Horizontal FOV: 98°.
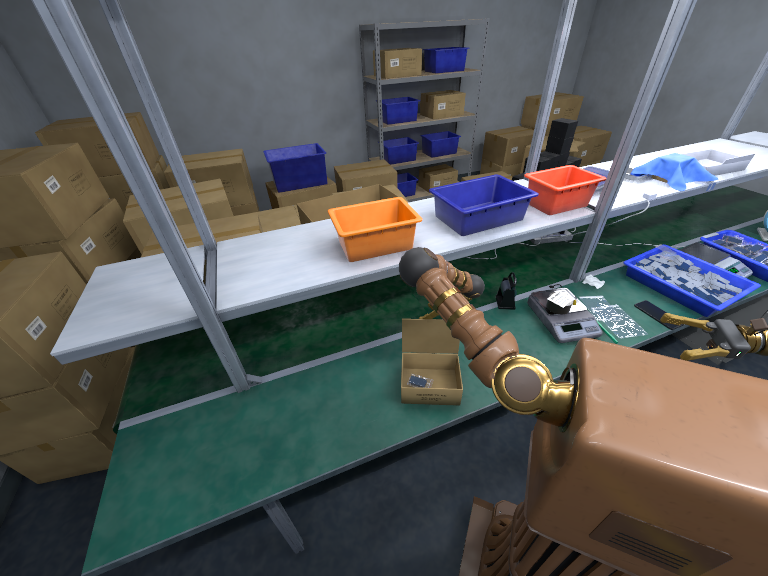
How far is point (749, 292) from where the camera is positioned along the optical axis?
1.41 m

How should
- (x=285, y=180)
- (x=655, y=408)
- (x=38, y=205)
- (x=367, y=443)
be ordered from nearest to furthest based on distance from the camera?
(x=655, y=408)
(x=367, y=443)
(x=38, y=205)
(x=285, y=180)

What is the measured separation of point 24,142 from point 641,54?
590.9 cm

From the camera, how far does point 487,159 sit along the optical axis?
4.39 m

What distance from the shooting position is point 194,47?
2.93 metres

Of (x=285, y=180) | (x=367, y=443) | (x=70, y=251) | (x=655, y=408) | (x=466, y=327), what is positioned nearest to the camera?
(x=655, y=408)

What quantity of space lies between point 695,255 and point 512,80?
3.53m

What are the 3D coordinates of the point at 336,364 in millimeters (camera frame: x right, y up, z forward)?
(-184, -296, 1283)

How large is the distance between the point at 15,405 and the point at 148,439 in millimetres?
802

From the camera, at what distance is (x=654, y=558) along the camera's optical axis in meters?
0.54

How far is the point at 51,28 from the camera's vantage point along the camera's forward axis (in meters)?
0.56

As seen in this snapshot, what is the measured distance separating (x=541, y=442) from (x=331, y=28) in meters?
3.88

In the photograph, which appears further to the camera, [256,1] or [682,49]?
[682,49]

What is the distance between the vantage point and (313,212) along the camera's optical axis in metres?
1.83

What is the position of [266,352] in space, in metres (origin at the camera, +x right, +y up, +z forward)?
(-0.478, -0.263, 1.352)

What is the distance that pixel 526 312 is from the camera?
4.822 feet

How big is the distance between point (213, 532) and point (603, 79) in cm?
579.1

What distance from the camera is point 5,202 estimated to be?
59.80 inches

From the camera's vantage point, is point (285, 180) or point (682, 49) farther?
point (682, 49)

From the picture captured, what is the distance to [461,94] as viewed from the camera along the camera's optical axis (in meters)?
3.63

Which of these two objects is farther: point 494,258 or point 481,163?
point 481,163

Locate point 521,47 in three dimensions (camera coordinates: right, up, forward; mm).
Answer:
(1654, 2893, 3994)

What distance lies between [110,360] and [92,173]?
1119mm
